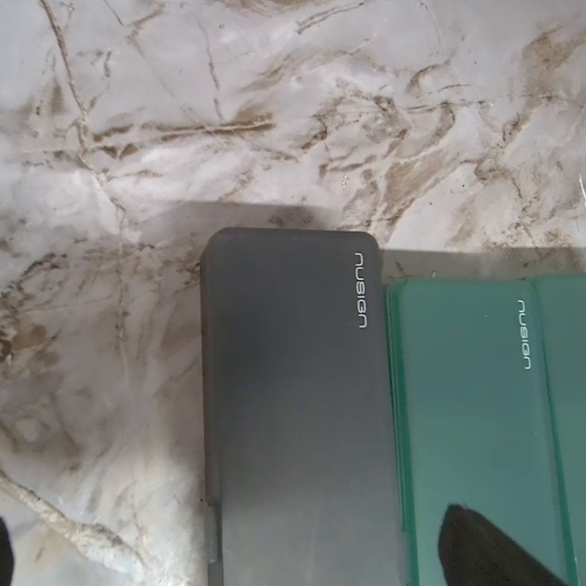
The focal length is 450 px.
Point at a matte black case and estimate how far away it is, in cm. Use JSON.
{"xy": [307, 584], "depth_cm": 14.9}
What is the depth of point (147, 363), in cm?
17.1
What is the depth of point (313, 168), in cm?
20.0
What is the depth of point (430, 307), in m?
0.176
